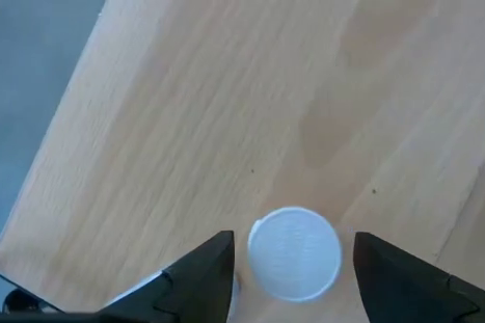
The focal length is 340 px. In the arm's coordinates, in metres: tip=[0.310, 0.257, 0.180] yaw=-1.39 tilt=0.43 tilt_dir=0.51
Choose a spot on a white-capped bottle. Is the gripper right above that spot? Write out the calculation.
White-capped bottle: at (293, 254)
Spot straight below the gripper: (301, 248)
Gap right in the image ≈ -0.001 m
Gap up in the image ≈ 0.000 m
Image right, in the arm's axes = (cos(yaw), sin(yaw)) = (cos(-1.39), sin(-1.39)) = (0.180, -0.984)
Image up, in the arm's axes = (-sin(yaw), cos(yaw)) = (0.984, 0.180)
Move = gap right × image right + gap up × image up = -0.001 × (0.180, -0.984) + 0.000 × (0.984, 0.180) = (0.000, 0.001) m
New position = tip + move = (0.310, 0.257) + (0.000, 0.001) = (0.310, 0.258) m
Length of the move = √(0.000² + 0.001²) = 0.001 m
Lined up (within 0.02 m)? 0.001 < 0.02, so yes
